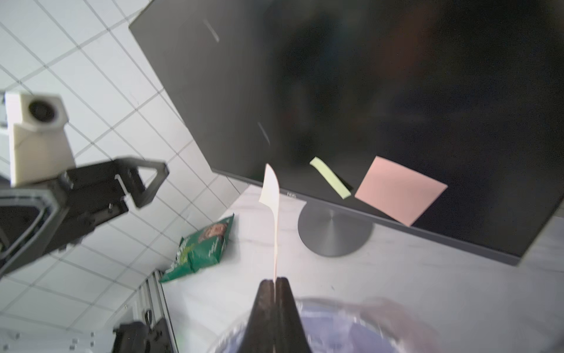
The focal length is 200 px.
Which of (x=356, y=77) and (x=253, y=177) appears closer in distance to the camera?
(x=356, y=77)

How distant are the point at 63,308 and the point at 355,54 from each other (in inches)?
38.11

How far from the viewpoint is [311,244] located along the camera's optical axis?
0.52 meters

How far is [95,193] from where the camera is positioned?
0.22 metres

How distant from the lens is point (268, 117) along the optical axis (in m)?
0.32

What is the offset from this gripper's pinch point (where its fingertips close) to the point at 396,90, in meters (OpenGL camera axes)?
(0.116, 0.127, -0.093)

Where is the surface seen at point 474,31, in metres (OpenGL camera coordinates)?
(0.141, 0.095, -0.139)

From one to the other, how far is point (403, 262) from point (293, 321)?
453 millimetres

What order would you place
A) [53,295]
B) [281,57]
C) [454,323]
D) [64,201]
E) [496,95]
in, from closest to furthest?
[496,95]
[64,201]
[281,57]
[454,323]
[53,295]

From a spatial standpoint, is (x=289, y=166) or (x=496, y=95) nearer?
(x=496, y=95)

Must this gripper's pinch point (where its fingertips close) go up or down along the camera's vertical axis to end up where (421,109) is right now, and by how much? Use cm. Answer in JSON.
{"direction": "up", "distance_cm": 10.9}

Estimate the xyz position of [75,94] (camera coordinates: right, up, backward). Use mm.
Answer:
(-512, 197, -505)

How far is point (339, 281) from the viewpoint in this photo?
17.57 inches

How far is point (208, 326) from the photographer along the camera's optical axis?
0.52 m

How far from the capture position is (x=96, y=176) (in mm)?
220

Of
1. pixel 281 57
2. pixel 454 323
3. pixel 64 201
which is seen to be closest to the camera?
pixel 64 201

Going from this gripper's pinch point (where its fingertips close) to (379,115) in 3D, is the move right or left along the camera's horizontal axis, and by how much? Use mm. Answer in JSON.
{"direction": "right", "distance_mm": 112}

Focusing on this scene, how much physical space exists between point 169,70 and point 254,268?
1.658 ft

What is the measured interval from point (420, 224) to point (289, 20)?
0.28m

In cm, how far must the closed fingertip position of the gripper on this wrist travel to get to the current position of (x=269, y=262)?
49.7

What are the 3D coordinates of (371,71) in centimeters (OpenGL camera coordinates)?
(9.4, 9.5, -19.2)

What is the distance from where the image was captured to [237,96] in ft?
1.09

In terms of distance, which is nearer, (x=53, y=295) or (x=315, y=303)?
(x=315, y=303)

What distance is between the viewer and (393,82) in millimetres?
186

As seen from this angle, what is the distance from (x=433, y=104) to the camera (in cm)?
17.7

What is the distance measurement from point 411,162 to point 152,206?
2.474 feet

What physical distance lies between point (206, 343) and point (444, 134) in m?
0.62
